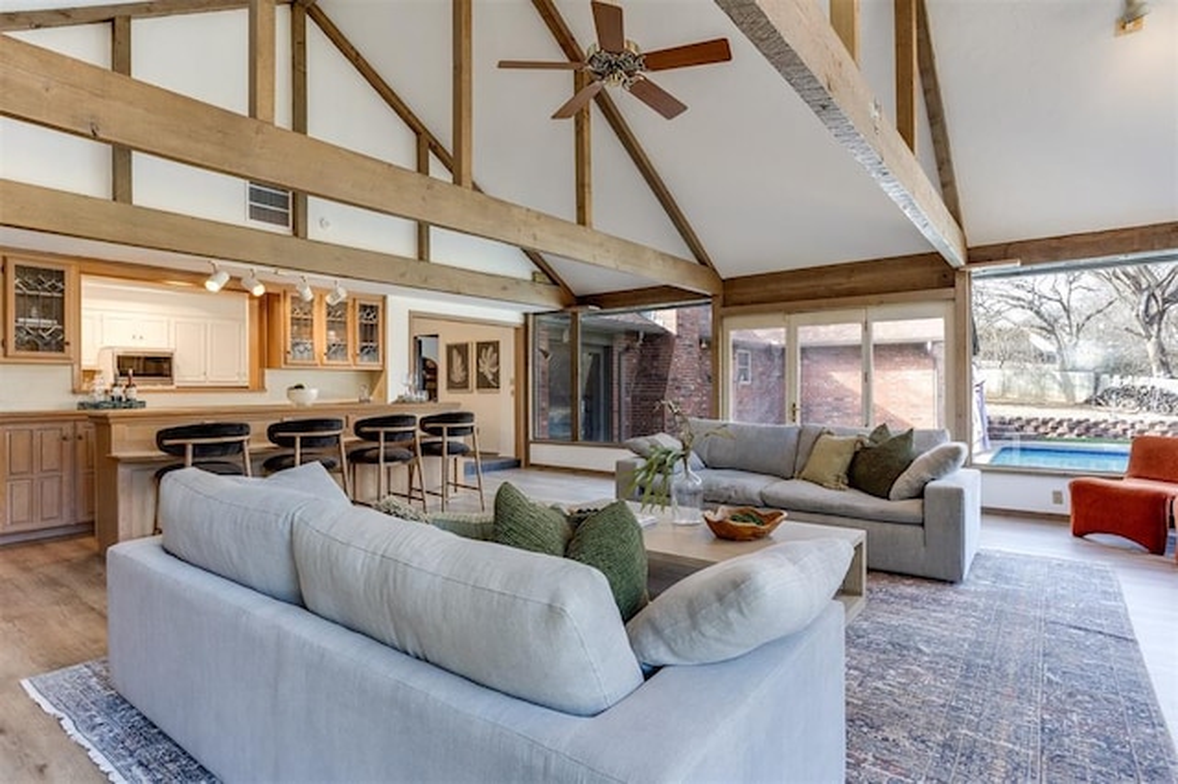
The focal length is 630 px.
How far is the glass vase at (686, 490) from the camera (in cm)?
327.1
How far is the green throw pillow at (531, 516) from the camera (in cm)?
161.5
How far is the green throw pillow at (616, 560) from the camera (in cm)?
153.5
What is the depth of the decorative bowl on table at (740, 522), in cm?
293.6
